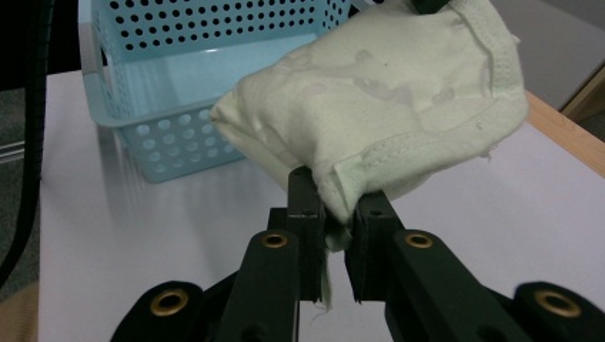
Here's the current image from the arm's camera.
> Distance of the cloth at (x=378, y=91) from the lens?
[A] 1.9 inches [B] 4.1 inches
[B]
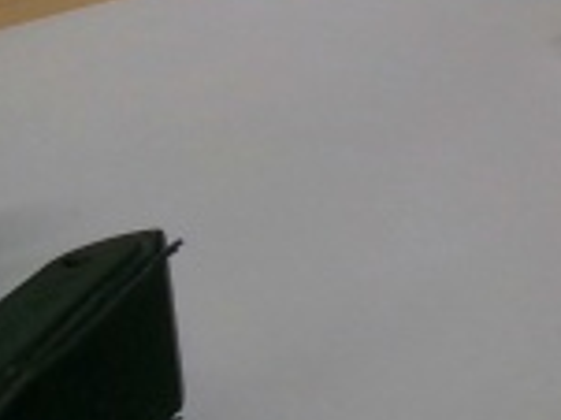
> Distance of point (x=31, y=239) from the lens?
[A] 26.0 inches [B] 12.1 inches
[B]
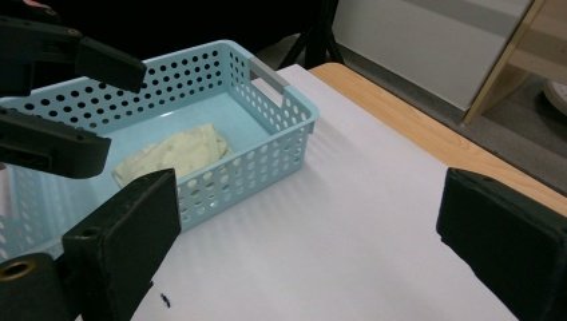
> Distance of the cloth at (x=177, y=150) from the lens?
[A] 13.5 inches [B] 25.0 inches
[A]
